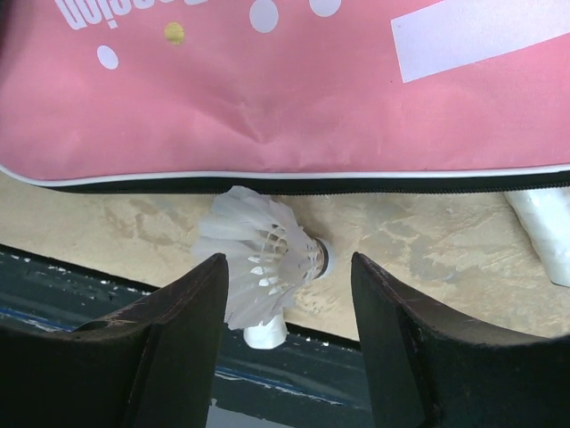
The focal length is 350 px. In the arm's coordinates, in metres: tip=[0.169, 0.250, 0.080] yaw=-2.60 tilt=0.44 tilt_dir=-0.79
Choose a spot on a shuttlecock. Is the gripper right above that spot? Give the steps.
Shuttlecock: at (273, 259)
Spot straight below the gripper: (292, 242)
Error right in the picture: about -0.009 m
Error up in the picture: about -0.007 m
Picture right, in the arm's axes = (cos(yaw), sin(yaw)) = (cos(-2.60), sin(-2.60)) = (-0.857, -0.516)
Picture up, in the arm's axes = (-sin(yaw), cos(yaw)) = (0.516, -0.857)
Move = error right * picture right + error up * picture up = -0.009 * (-0.857, -0.516) + (-0.007) * (0.516, -0.857) = (0.004, 0.011) m
Goal = tip + move = (0.169, 0.250) + (0.004, 0.011) = (0.173, 0.261) m
Distance to move = sqrt(0.004^2 + 0.011^2) = 0.012 m
Lined up (within 0.02 m)? 0.012 < 0.02, so yes
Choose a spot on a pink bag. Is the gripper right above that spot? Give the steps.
Pink bag: at (307, 95)
Spot straight below the gripper: (292, 242)
Error right in the picture: about 0.005 m
Error up in the picture: about 0.064 m
Picture right, in the arm's axes = (cos(yaw), sin(yaw)) = (cos(-2.60), sin(-2.60)) = (-0.857, -0.516)
Picture up, in the arm's axes = (-sin(yaw), cos(yaw)) = (0.516, -0.857)
Move = error right * picture right + error up * picture up = 0.005 * (-0.857, -0.516) + 0.064 * (0.516, -0.857) = (0.029, -0.057) m
Goal = tip + move = (0.169, 0.250) + (0.029, -0.057) = (0.198, 0.193) m
Distance to move = sqrt(0.029^2 + (-0.057)^2) = 0.064 m
Lined up (within 0.02 m)? 0.064 >= 0.02, so no
